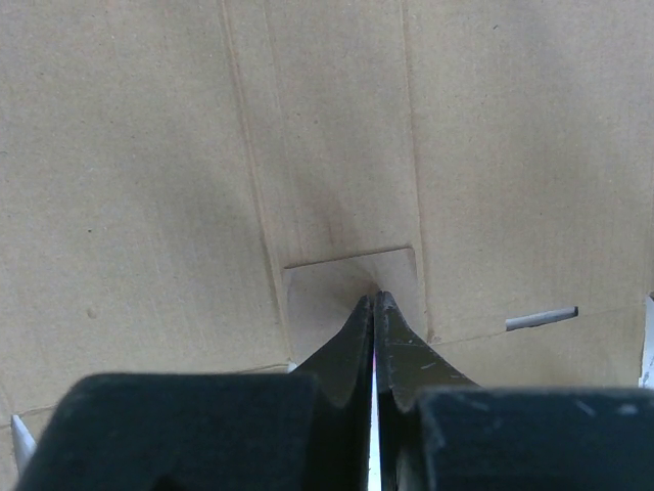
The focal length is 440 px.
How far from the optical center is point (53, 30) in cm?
11.9

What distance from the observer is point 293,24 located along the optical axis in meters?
0.123

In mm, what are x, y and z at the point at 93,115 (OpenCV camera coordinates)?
(-63, -35, 126)

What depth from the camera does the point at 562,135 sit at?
0.139m

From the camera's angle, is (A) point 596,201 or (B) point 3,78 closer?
(B) point 3,78

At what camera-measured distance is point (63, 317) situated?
0.143 m

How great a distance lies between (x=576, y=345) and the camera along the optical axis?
0.165 metres

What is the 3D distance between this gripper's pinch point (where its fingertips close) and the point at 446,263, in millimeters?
28

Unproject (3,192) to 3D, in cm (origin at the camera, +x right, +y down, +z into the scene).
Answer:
(-8.8, -1.4, 13.1)

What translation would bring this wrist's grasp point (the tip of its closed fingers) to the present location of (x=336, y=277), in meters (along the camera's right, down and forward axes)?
(-0.013, -0.009, -0.001)

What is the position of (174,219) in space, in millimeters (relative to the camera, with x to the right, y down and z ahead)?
(-45, -8, 137)

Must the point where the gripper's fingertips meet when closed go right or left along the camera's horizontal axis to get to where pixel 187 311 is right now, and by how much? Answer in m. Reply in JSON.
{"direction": "left", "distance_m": 0.061}

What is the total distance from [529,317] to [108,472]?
0.157 meters

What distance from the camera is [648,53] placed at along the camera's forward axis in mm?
134

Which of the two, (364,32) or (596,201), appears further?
(596,201)

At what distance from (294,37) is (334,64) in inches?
0.51

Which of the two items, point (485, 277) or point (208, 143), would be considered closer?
point (208, 143)

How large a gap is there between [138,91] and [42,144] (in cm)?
3.0

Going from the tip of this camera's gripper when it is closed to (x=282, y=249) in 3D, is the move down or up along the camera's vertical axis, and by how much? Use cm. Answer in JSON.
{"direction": "up", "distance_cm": 1.8}

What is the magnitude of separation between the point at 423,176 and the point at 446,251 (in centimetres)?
2.7

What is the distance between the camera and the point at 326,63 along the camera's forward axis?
0.416 feet

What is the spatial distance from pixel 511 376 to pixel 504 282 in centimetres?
4.1

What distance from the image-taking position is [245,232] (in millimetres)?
140

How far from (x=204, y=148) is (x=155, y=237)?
3.1cm

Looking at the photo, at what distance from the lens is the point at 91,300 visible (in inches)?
5.61
